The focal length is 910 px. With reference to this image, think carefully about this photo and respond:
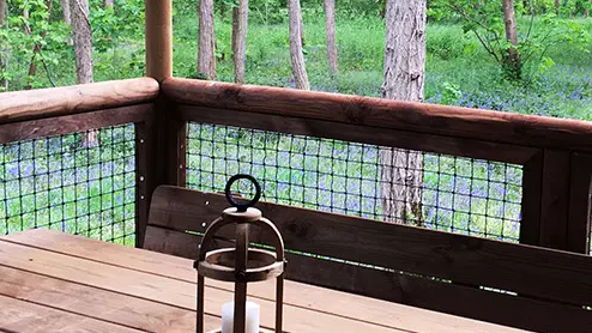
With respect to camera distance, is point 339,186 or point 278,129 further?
point 339,186

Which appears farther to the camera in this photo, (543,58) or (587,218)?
(543,58)

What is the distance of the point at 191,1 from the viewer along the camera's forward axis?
16043mm

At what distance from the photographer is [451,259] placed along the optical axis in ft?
6.93

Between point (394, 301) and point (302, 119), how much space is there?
0.69 metres

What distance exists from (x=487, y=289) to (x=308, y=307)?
52 centimetres

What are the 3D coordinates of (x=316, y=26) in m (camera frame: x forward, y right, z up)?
(16.30, 0.38, 2.49)

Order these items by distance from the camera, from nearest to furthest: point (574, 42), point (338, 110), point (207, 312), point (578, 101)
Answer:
point (207, 312) → point (338, 110) → point (578, 101) → point (574, 42)

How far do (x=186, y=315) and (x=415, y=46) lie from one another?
408cm

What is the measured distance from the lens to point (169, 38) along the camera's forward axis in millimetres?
3129

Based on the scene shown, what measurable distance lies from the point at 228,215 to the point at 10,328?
504 millimetres

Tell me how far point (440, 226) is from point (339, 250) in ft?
12.0

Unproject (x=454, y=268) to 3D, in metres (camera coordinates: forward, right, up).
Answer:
(2.11, 0.37, -0.24)

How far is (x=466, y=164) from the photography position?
21.8ft

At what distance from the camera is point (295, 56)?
39.7 ft

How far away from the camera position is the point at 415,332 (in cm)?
163

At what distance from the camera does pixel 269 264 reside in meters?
1.52

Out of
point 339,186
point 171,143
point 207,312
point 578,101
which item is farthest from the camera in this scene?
point 578,101

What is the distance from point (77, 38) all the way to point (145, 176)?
24.0ft

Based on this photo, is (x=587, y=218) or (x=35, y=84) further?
(x=35, y=84)

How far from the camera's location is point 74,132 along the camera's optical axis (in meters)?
2.82

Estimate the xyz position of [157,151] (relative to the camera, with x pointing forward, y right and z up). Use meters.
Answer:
(3.05, -0.44, 0.05)

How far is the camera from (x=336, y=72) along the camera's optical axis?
13.7 m
